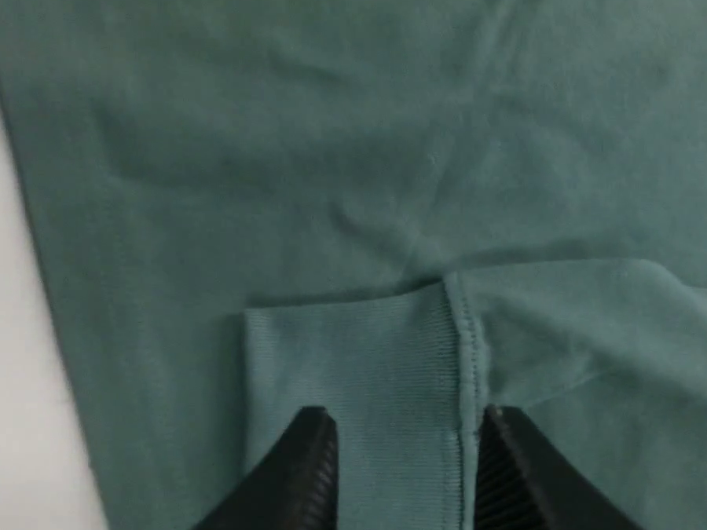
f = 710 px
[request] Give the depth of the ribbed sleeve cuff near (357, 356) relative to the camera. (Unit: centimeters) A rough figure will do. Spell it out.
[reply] twenty centimetres
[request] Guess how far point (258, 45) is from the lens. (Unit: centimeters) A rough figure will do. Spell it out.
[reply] twenty-one centimetres
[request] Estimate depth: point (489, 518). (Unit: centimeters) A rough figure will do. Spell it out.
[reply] ten centimetres
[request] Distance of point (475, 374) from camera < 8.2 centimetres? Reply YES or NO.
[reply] NO
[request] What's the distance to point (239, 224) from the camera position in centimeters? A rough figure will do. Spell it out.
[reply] twenty-one centimetres
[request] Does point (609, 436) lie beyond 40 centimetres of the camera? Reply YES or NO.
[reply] NO
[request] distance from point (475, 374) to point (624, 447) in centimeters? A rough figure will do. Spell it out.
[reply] four centimetres
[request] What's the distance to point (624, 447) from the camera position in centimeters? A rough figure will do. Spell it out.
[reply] eighteen centimetres
